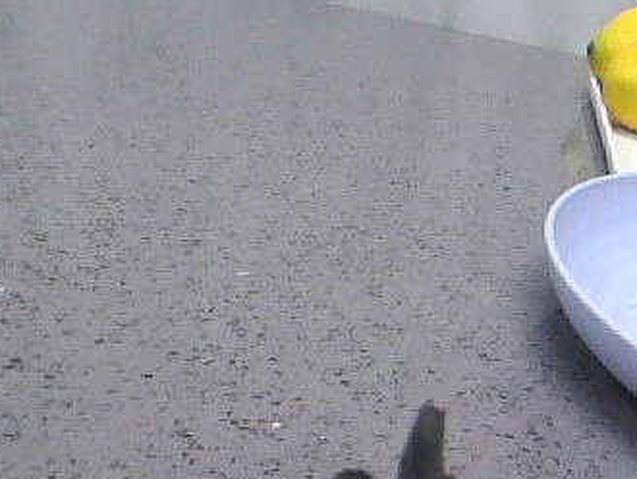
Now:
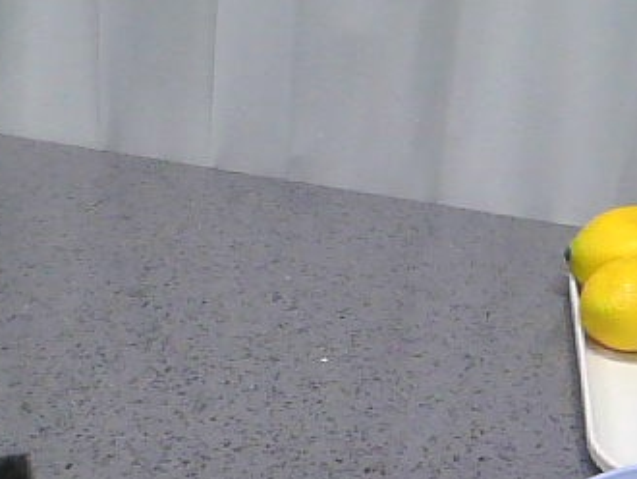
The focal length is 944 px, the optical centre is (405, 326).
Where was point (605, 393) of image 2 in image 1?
[627, 159]
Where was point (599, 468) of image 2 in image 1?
hidden
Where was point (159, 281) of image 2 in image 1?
[174, 44]
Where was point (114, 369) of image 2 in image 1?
[133, 94]
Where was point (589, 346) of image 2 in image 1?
[610, 129]
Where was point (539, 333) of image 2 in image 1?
[559, 117]
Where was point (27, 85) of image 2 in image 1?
out of view
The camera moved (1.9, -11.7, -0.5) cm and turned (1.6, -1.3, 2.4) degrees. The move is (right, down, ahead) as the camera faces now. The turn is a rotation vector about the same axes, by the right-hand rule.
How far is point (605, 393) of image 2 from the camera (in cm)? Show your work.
In image 1: (627, 159)
Lens distortion: small
Corrected for the turn = (627, 159) rotated by (-1.6, 1.3, -2.4) degrees = (642, 176)
Shift in y = 176 - 393 = -217 px
Pixels from centre = 176 - 326 = -150 px
Depth = (focal length * move down - pixels from centre * move ahead) / shift = (944 * (-11.7) - (-150) * (-0.5)) / (-217) = (-11044.8 - 75) / (-217) = -11119.8 / (-217) = 51.2 cm
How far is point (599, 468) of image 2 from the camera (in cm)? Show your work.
In image 1: hidden, so can't triangulate
Estimated depth ~ 45.1 cm
